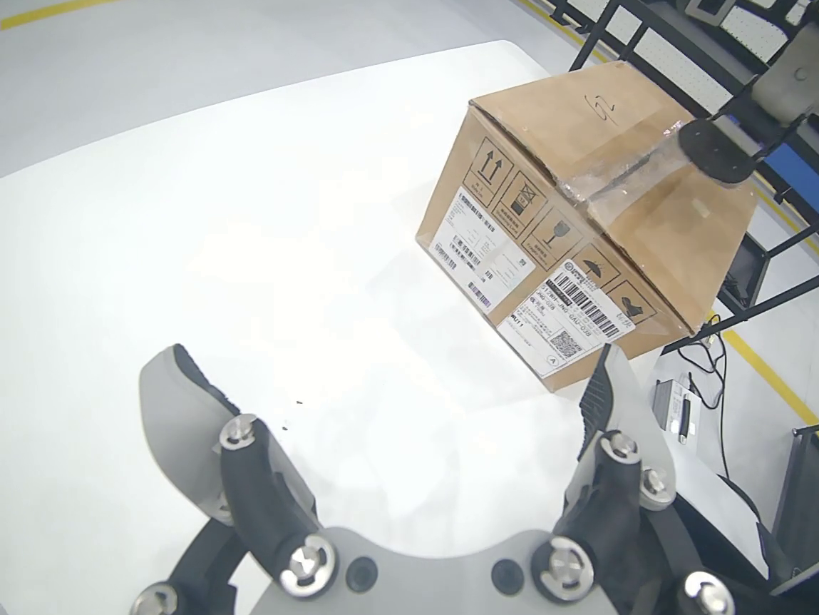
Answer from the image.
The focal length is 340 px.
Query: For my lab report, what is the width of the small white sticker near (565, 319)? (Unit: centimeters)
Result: 7.4 cm
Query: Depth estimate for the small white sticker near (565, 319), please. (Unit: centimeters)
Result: 30.4 cm
